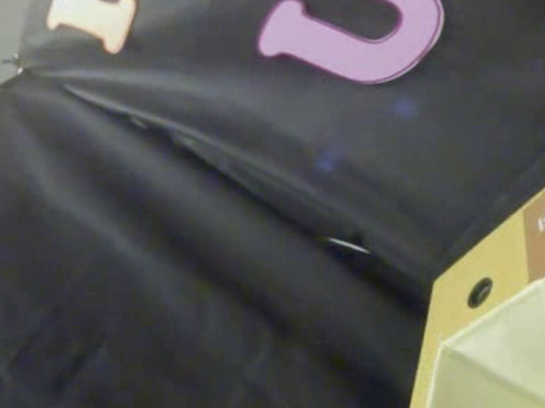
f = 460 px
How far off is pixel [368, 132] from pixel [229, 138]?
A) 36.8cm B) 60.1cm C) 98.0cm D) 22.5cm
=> A
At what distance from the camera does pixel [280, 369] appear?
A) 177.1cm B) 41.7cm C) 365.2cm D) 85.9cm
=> D
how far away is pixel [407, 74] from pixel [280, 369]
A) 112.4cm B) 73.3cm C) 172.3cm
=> B
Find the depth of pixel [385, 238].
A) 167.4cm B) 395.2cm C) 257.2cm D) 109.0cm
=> D
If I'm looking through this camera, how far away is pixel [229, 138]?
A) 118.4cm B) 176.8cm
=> A
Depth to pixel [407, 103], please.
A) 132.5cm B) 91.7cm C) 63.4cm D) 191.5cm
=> B
